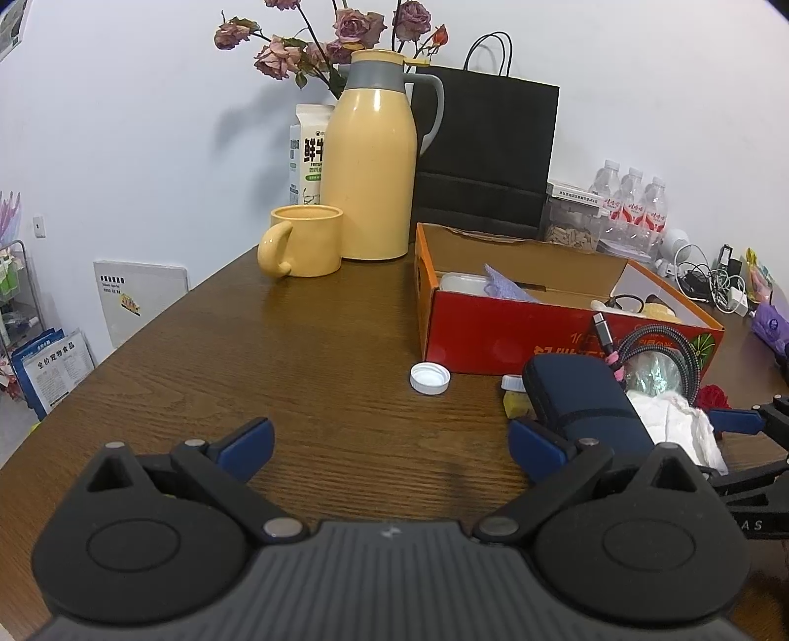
1. What depth would a depth sensor at the camera report for the yellow mug, in millimeters? Write numbers in words.
four hundred thirty millimetres
2. What's the distance from my viewpoint to the yellow thermos jug, in millimeters? Write numbers in words.
four hundred forty-two millimetres
3. What's the minimum gripper opening that fits around the white bottle cap at (x=428, y=377), in millimeters? Write numbers in words.
thirty millimetres
4. How far is the white bottle cap at (x=428, y=377) from me, looking through this camera, in millimeters? Write numbers in words.
two hundred seventy-four millimetres
